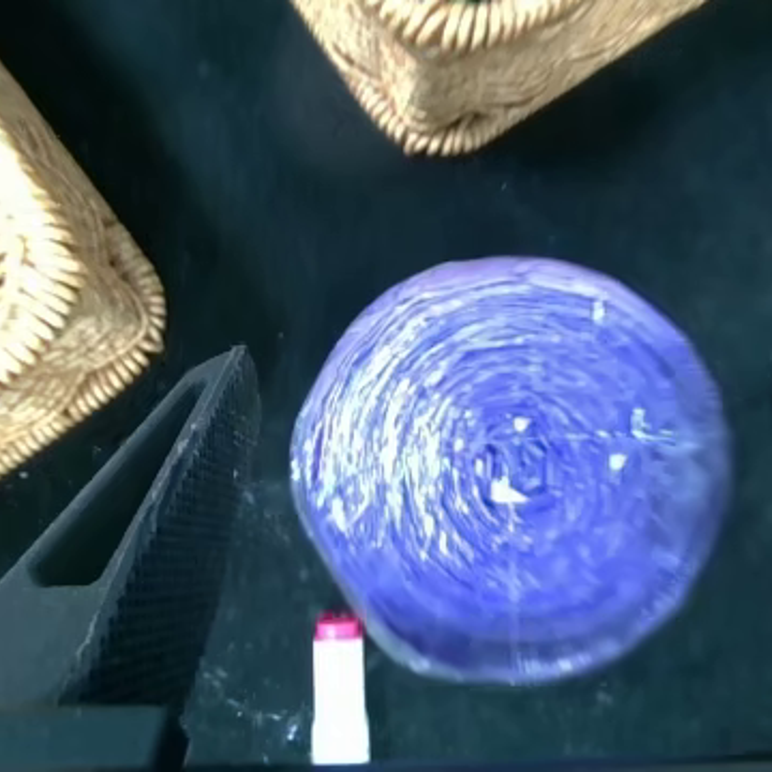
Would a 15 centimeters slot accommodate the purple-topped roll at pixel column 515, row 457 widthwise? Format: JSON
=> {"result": true}
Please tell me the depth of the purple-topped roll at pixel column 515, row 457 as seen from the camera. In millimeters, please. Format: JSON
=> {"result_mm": 96}
